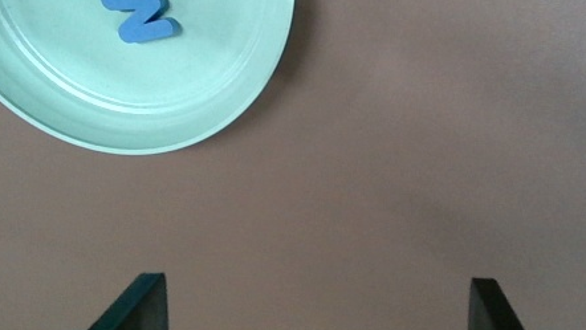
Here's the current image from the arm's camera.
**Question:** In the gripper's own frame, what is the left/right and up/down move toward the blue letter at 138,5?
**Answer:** 0.104 m left; 0.107 m up

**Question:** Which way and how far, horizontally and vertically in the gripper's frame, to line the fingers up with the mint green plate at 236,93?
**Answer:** 0.052 m left; 0.060 m up

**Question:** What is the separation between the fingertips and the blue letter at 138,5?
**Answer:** 0.192 m

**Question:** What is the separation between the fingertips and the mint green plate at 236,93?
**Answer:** 0.145 m

